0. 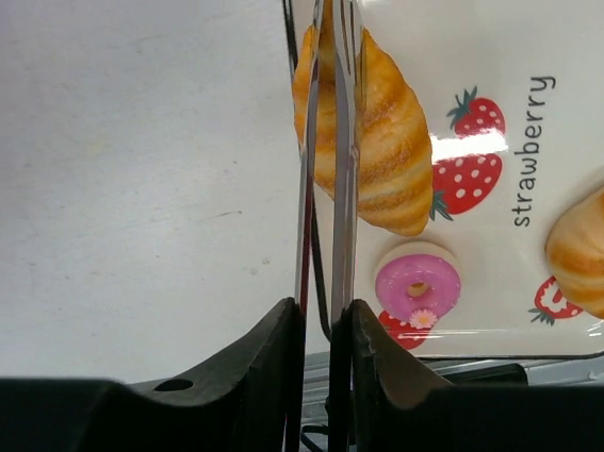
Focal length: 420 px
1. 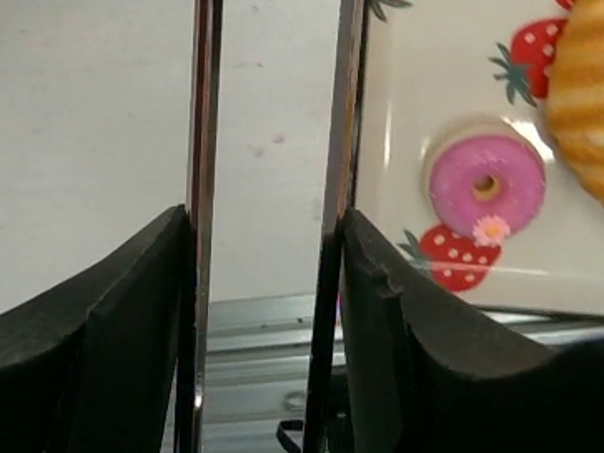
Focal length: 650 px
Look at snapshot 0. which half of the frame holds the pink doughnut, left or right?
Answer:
Right
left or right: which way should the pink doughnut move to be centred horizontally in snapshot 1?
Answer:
Left
